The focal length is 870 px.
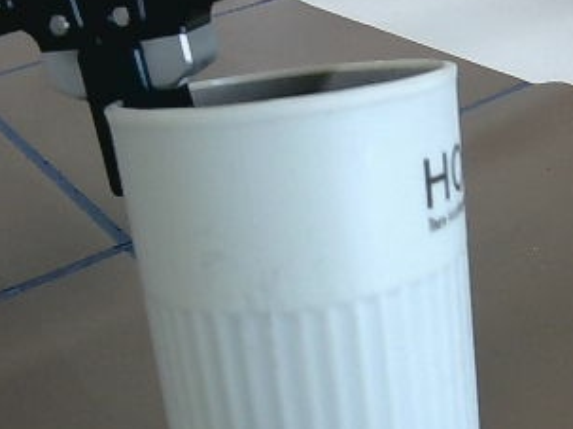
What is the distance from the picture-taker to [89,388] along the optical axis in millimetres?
482

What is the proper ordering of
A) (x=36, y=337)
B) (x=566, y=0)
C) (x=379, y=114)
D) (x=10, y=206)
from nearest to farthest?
(x=379, y=114)
(x=36, y=337)
(x=10, y=206)
(x=566, y=0)

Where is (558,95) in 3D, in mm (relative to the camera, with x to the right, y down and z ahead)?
(240, -105, 758)

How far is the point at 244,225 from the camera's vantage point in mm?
187

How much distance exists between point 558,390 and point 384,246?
29.1cm

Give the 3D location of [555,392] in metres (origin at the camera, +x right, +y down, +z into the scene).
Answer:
(0.137, 0.091, 0.443)

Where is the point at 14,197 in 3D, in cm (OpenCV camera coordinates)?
(-20.9, -1.3, 68.5)

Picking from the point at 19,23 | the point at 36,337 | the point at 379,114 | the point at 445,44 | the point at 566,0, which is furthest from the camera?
the point at 566,0

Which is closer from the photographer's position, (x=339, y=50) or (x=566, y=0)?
(x=339, y=50)

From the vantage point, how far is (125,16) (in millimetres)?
214

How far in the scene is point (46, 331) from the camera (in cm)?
53.0

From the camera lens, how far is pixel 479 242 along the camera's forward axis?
1.872 feet

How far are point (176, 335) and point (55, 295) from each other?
0.376 m

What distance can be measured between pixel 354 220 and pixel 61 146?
61.0 cm

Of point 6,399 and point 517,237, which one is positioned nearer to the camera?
point 6,399

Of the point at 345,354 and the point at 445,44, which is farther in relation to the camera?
the point at 445,44

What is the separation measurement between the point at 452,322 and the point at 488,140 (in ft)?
1.672

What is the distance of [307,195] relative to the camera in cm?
18.4

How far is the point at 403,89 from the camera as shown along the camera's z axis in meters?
0.186

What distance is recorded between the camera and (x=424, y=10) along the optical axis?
1309mm

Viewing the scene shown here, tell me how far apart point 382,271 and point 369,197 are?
0.017m

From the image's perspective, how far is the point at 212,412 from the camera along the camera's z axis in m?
0.206

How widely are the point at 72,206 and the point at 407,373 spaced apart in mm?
499
